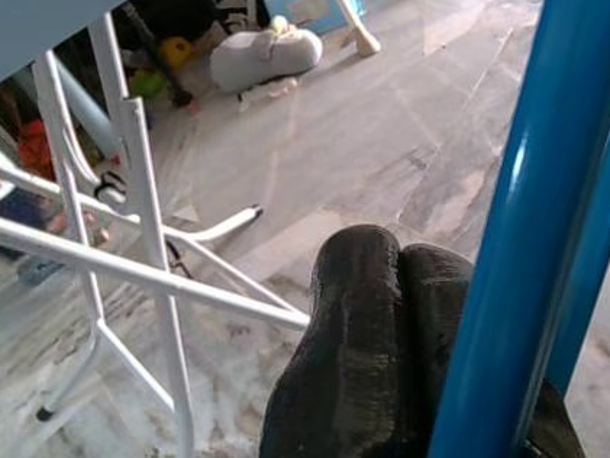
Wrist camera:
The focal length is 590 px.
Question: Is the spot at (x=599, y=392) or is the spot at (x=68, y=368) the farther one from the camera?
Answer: spot at (x=68, y=368)

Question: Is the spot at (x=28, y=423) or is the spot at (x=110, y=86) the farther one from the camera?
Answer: spot at (x=28, y=423)

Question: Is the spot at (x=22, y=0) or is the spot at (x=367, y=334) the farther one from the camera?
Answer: spot at (x=22, y=0)

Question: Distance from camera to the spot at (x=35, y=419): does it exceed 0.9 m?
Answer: yes

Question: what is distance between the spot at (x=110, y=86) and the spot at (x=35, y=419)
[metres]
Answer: 0.789

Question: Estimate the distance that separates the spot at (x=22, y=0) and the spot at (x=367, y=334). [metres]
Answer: 0.404

